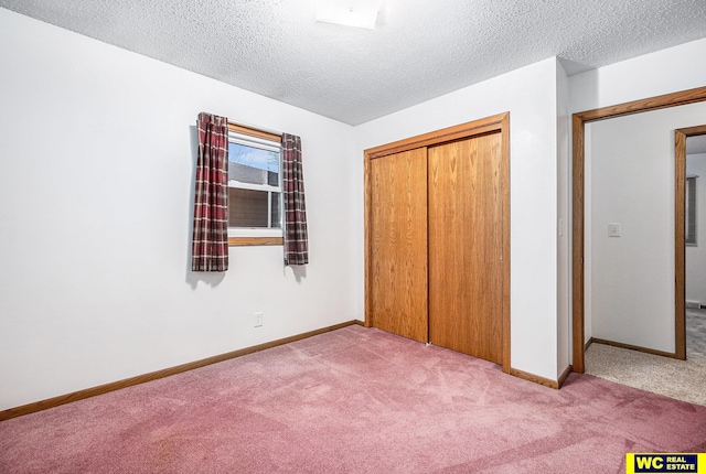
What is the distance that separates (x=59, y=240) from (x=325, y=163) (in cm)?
230

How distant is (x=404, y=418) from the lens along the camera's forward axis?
1.83 m

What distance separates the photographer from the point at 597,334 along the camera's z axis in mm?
3205

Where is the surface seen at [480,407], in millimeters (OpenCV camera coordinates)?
(784, 1048, 1940)

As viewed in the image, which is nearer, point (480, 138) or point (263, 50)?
point (263, 50)

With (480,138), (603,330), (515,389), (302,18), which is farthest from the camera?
(603,330)

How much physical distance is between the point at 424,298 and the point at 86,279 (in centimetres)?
266

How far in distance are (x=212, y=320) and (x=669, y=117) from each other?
4.37 metres

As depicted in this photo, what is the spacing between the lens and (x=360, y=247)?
3.75 m

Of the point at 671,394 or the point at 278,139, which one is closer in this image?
the point at 671,394

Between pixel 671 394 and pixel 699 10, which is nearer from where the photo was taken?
pixel 699 10

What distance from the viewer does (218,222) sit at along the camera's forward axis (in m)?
2.48

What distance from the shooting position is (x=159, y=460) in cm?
151

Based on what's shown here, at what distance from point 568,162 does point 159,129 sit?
10.1ft

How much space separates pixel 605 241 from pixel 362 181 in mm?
2600

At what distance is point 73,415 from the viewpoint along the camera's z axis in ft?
6.12

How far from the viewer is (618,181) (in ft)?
10.3

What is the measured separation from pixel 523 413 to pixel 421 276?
1.46 m

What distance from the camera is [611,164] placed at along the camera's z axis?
10.4ft

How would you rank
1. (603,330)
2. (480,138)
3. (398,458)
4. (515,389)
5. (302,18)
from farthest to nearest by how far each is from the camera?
(603,330), (480,138), (515,389), (302,18), (398,458)

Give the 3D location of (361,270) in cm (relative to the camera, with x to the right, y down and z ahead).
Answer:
(10, 40, 373)

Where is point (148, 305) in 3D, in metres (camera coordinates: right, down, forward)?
(-1.48, 0.50, 2.29)

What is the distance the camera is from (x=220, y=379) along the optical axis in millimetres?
2336
